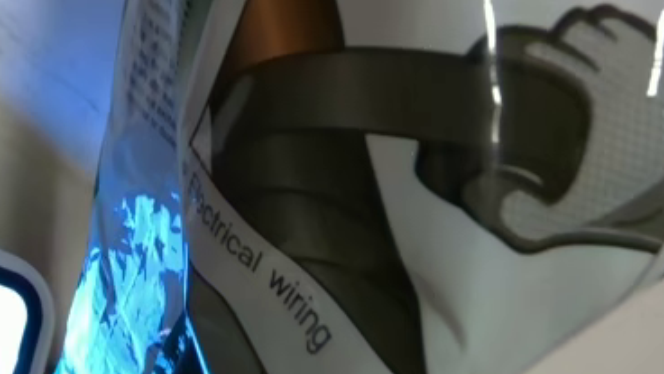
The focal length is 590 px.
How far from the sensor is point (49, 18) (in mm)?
194

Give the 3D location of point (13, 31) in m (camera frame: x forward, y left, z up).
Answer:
(0.194, 0.114, 0.056)

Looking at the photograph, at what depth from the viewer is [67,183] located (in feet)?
0.78

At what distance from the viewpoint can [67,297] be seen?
0.899ft

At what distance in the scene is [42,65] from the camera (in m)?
0.20

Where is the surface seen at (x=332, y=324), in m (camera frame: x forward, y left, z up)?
(0.068, 0.000, -0.016)

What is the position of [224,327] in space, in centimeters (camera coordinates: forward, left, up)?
(7.3, 1.3, -1.7)

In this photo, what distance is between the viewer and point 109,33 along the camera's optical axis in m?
0.20

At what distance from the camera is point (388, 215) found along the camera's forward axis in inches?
2.60

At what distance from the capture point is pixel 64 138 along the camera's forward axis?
223mm

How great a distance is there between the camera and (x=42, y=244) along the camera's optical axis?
25.4 cm

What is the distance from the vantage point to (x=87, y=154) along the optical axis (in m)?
0.23
